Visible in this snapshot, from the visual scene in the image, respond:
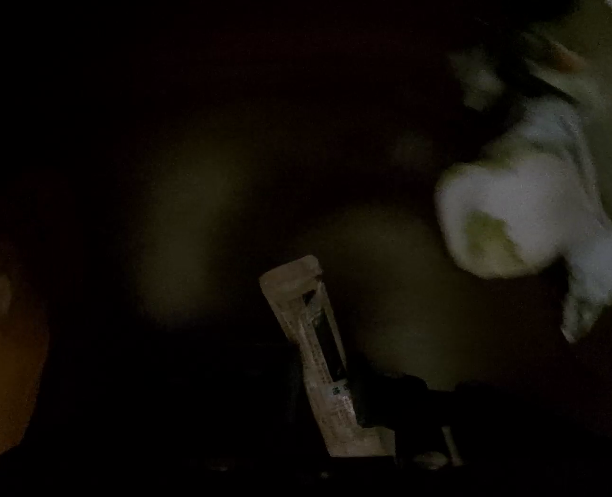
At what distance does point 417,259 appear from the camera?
19.1cm

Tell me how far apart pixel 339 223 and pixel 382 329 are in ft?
0.199

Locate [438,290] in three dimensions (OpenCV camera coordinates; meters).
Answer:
(0.071, 0.022, 0.186)

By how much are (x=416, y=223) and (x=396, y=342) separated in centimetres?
6.6

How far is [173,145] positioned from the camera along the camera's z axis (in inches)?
8.56

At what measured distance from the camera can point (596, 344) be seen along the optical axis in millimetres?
176

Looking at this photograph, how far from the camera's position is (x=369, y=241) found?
0.195 metres

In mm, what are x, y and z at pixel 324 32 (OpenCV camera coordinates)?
(11, -159, 236)

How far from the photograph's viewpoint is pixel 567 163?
157 mm

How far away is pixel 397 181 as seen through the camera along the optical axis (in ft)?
0.666

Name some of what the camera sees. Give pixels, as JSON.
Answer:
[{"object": "flat printed sachet", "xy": [319, 351]}]

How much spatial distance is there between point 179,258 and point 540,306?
21.0 centimetres

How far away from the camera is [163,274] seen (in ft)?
0.648

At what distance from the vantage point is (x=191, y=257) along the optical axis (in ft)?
0.652

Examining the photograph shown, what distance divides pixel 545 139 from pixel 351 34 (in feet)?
0.504
